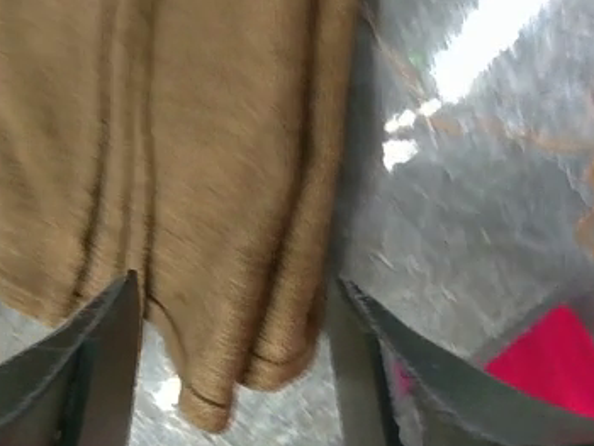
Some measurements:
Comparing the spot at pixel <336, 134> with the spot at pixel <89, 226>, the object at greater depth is the spot at pixel <89, 226>.
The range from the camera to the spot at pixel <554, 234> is 15.3 cm.
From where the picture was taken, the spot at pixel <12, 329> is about 31.2 cm away.
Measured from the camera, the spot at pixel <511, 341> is 16.6 cm away.
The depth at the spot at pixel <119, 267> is 23.2 cm.
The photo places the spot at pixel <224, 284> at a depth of 17.9 cm.
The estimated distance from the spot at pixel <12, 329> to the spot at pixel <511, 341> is 24.0 cm.
